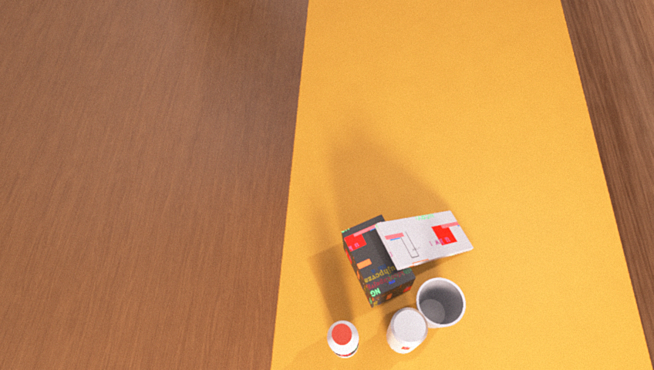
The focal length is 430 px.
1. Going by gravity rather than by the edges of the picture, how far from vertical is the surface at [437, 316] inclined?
~90°.
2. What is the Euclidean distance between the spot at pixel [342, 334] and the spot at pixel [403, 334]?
~8.8 cm.
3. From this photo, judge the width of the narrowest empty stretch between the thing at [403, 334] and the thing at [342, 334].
~4.7 cm.
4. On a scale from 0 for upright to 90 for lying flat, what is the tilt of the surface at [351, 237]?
~90°.
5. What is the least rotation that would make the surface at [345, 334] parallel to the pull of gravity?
~90°.
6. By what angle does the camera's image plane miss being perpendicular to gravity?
~26°.
